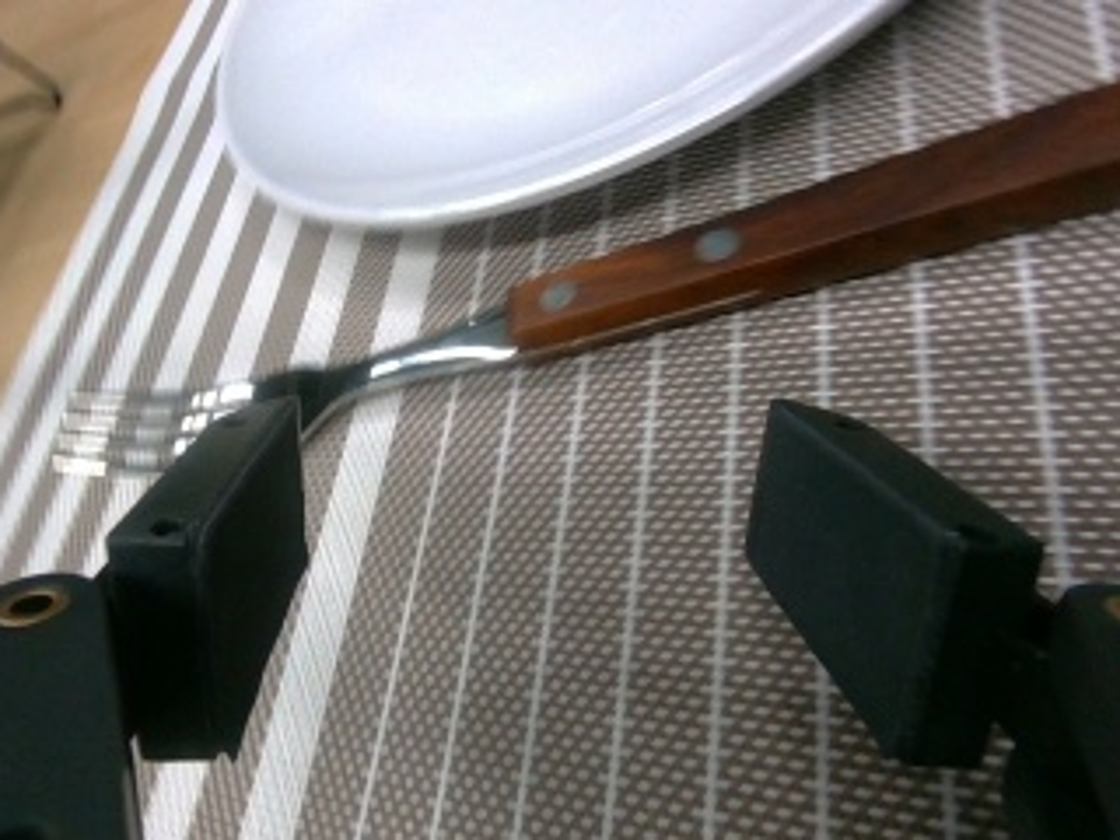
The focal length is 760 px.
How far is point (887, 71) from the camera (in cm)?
12.9
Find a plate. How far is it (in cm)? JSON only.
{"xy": [421, 113], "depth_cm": 18.3}
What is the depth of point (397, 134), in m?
0.182
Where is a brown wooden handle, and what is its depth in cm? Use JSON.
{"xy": [1097, 148], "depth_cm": 9.8}
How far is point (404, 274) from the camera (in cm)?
16.6
